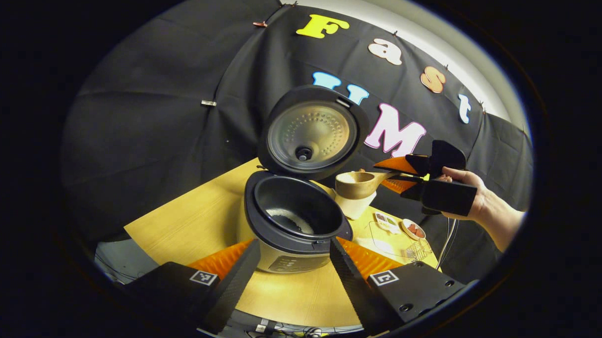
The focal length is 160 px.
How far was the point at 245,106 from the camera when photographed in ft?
2.584

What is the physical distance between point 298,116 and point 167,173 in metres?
0.783

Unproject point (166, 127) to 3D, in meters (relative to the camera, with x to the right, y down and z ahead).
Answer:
(-0.624, -0.220, 0.515)

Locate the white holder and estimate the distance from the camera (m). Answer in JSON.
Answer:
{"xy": [353, 205], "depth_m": 0.585}

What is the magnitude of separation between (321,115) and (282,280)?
1.315 feet

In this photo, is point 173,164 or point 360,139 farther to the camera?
point 173,164

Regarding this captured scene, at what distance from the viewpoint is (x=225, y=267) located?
0.080m

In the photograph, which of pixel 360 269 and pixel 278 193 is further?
pixel 278 193

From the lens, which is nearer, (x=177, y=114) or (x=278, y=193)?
(x=278, y=193)

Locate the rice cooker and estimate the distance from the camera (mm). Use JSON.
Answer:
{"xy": [296, 225], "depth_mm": 374}

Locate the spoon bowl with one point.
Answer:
(357, 184)

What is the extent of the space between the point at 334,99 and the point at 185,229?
43.4cm

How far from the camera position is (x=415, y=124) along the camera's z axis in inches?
29.45

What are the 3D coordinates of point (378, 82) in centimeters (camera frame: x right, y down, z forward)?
(45.4, -57.1, 71.2)

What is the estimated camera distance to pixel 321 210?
383 mm

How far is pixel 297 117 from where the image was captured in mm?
304

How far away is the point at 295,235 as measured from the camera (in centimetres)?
21.9

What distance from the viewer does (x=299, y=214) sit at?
1.344 feet

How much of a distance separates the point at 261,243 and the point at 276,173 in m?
0.215

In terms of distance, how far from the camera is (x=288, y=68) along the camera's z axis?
2.436 ft
